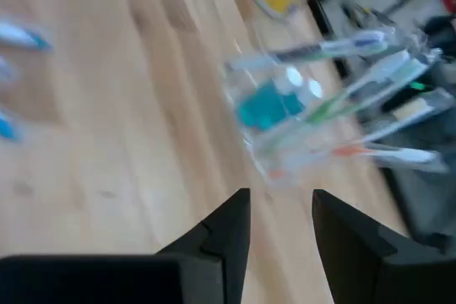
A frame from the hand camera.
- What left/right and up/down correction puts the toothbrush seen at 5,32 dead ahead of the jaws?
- Left by 209 mm, then up by 69 mm.
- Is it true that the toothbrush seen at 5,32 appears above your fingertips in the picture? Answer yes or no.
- Yes.
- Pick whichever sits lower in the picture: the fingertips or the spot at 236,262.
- The spot at 236,262.
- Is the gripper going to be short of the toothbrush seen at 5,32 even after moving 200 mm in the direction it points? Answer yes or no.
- No.
